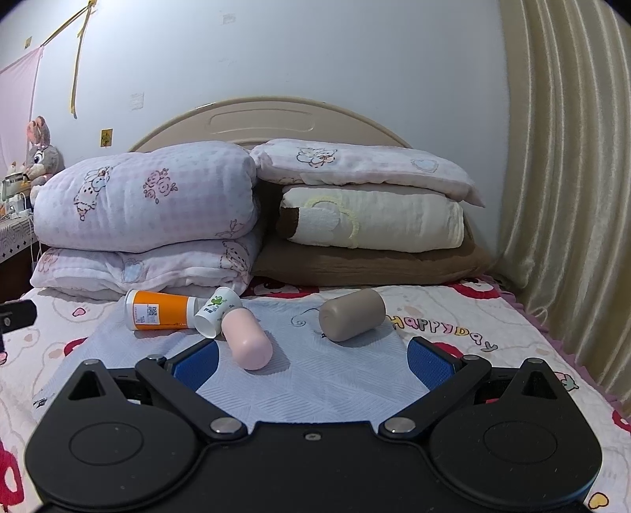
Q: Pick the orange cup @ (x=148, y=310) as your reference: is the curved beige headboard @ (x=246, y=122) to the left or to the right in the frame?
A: right
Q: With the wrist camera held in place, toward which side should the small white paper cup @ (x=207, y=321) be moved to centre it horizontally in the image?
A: right
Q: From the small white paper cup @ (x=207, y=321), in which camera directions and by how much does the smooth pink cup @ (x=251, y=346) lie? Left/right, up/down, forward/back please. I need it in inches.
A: right 3.7, down 1.0, back 2.6
